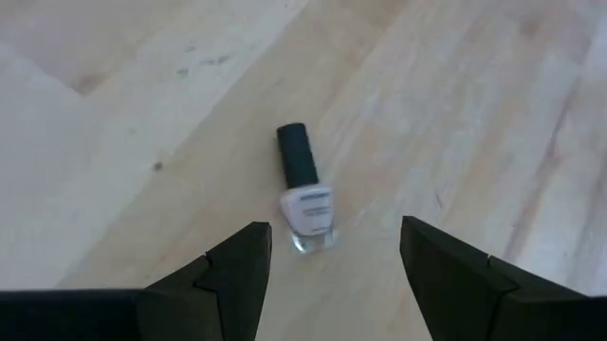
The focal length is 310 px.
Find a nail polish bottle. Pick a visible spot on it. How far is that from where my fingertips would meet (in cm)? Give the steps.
Where the fingertips would meet: at (334, 227), depth ≈ 11.0 cm
Nail polish bottle: at (303, 192), depth ≈ 14.8 cm
Ahead = object depth − fingertip depth = 14.8 − 11.0 = 3.8 cm
Right of the fingertips ≈ -1.1 cm
Down from the fingertips ≈ -1.0 cm
Distance = √(ahead² + right² + down²) = √(3.8² + (-1.1)² + (-1.0)²) = 4.1 cm
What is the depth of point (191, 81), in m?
0.15
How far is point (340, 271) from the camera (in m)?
0.16
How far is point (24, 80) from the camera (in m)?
0.13
